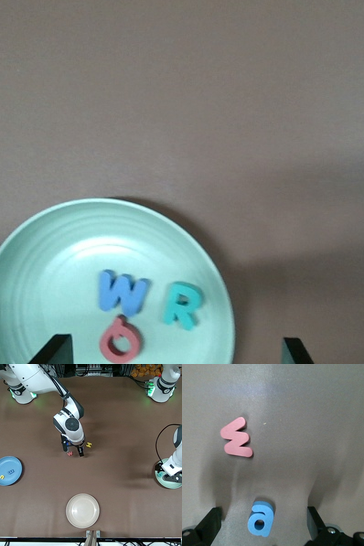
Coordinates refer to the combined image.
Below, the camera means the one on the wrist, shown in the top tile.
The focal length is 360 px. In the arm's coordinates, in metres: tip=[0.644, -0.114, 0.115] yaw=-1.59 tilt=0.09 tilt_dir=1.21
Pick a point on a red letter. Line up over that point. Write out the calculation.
Red letter: pixel (121, 339)
Where the gripper would land: (199, 293)
Error right in the picture ≈ -0.065 m
Error up in the picture ≈ -0.041 m
Picture right, in the arm's axes = (cos(yaw), sin(yaw)) = (cos(-1.59), sin(-1.59)) = (-0.019, -1.000)
Picture up, in the arm's axes = (-sin(yaw), cos(yaw)) = (1.000, -0.019)
Move = error right · picture right + error up · picture up = -0.065 · (-0.019, -1.000) + (-0.041) · (1.000, -0.019) = (-0.040, 0.066) m
Goal = tip + move = (0.644, -0.114) + (-0.040, 0.066) = (0.604, -0.048) m
Distance to move = √((-0.040)² + 0.066²) = 0.077 m
Lined up already (within 0.02 m)? 0.077 ≥ 0.02, so no
